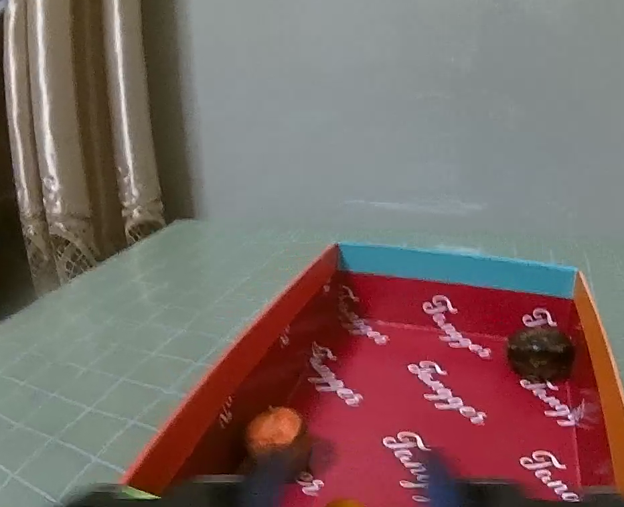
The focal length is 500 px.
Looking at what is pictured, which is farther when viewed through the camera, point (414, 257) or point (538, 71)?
point (538, 71)

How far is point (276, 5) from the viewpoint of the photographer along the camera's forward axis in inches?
22.89

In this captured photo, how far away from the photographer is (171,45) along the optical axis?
2.155 feet

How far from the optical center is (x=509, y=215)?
1.767 ft

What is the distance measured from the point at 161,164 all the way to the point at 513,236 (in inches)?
19.70

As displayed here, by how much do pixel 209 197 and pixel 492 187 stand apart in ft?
1.279

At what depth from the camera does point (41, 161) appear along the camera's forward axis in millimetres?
594

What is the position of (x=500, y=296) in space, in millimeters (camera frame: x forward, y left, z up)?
(313, -123, -26)

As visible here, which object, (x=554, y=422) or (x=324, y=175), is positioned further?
(x=324, y=175)

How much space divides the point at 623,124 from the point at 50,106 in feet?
2.230

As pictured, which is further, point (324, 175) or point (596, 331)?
point (324, 175)

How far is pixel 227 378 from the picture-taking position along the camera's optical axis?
0.211 m

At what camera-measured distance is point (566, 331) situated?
0.292 m

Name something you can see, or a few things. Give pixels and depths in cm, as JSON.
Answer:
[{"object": "box", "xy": [608, 383], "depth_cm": 18.5}]

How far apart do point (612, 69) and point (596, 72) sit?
2.0 cm

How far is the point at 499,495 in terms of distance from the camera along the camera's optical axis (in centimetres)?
8.4

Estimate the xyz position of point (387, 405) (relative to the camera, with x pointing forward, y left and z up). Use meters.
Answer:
(0.261, -0.041, -0.082)

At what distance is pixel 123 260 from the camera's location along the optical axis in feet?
1.715
